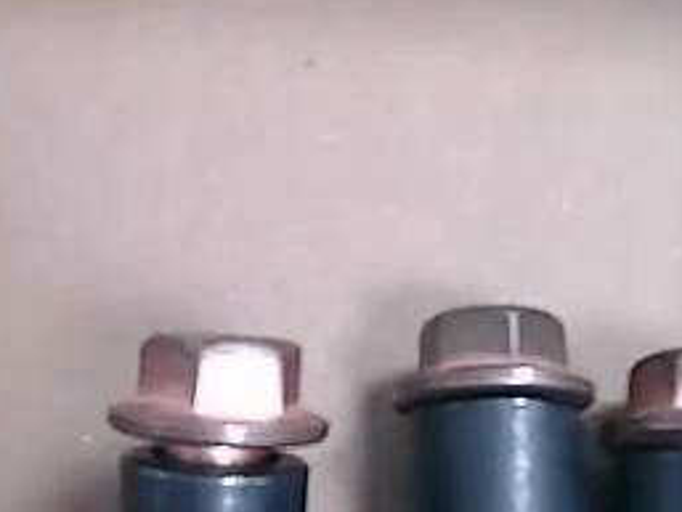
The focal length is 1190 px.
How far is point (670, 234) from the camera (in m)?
0.140
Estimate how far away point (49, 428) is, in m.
0.148
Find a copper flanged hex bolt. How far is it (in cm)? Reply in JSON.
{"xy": [213, 399], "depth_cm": 11.6}
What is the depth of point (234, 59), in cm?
15.6
